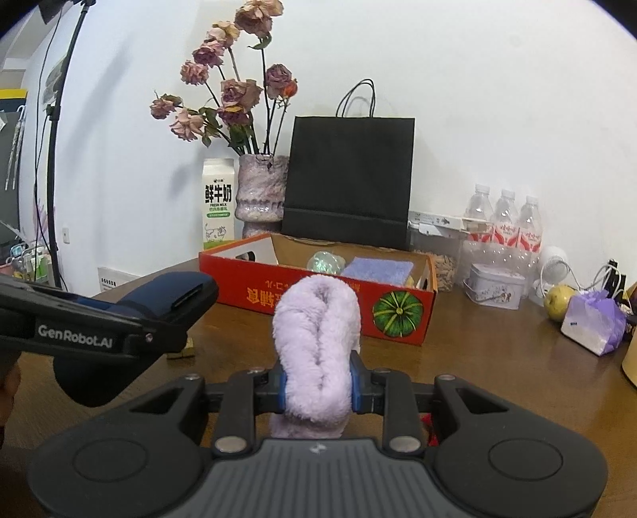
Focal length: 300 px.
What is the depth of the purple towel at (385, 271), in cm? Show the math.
Physical size: about 9.8 cm
Opposite edges: (344, 268), (409, 274)
Size in pixels = sqrt((409 - 344)^2 + (274 - 268)^2) = 65 px
Distance = focal length * physical size / size in pixels = 300 * 9.8 / 65 = 45.2 cm
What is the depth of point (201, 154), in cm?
75.2
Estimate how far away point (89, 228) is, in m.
1.018
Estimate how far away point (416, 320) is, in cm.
32.8
